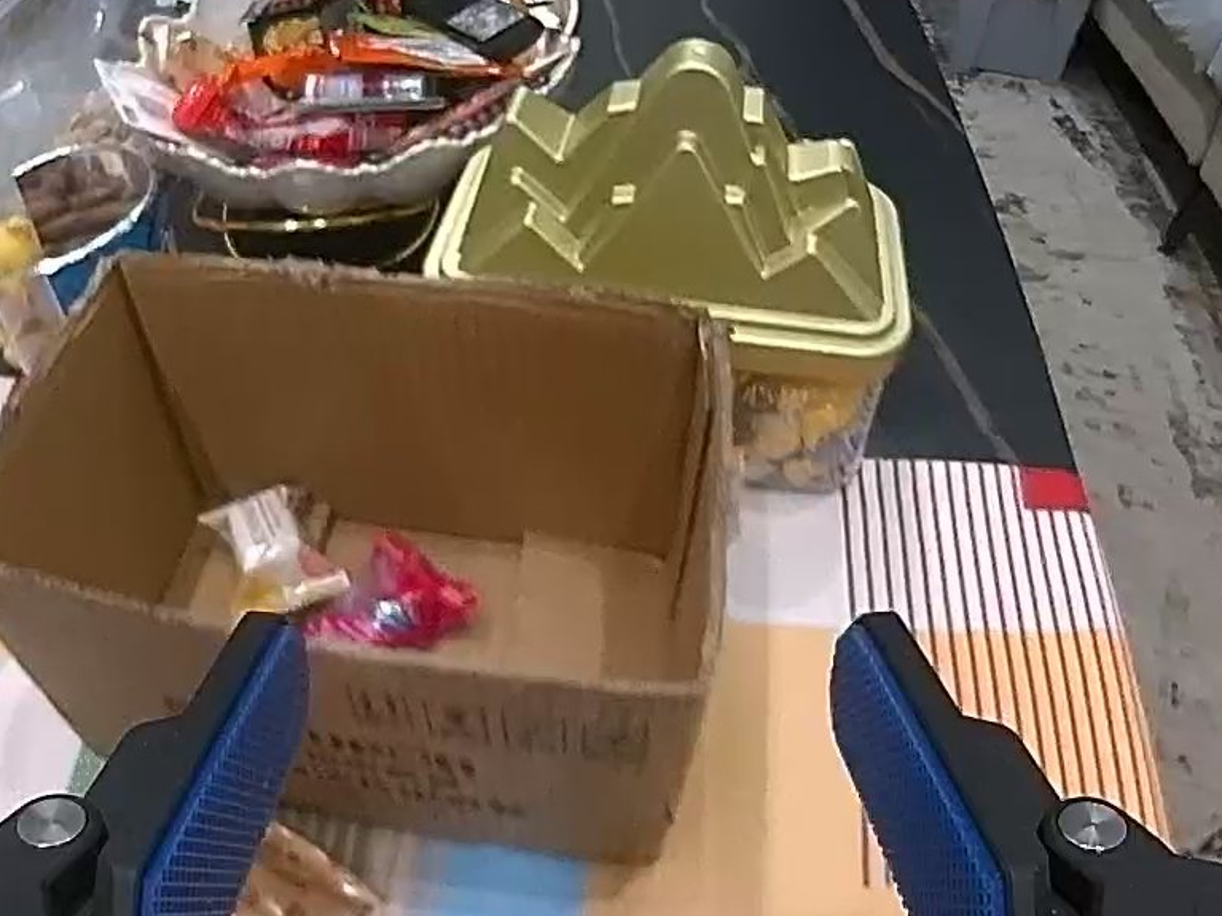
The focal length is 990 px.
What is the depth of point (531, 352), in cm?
35.2
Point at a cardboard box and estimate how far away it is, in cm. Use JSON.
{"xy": [542, 440], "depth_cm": 38.3}
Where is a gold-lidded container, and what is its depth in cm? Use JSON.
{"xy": [676, 188], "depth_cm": 38.1}
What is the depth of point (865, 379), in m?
0.40
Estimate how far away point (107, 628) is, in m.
0.25
